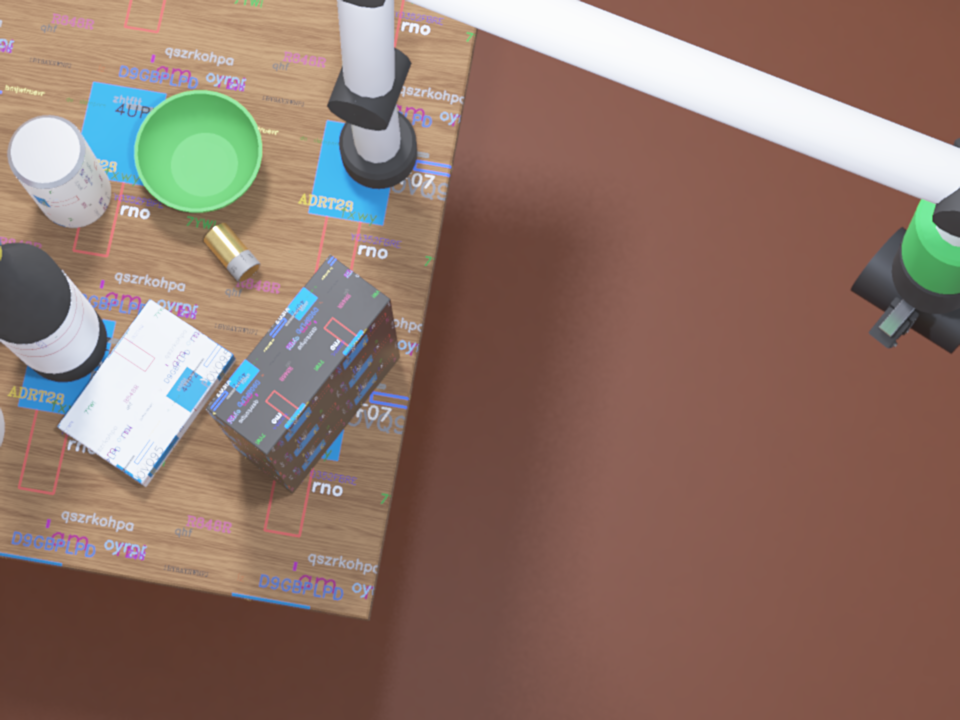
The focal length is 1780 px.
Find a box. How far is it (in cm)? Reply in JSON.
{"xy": [147, 393], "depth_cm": 156.9}
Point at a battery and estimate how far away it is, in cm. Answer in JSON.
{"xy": [232, 252], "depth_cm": 159.4}
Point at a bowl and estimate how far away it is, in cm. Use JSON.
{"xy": [198, 151], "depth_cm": 163.7}
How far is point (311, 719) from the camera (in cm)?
220.1
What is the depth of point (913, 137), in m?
1.23
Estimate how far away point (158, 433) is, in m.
1.56
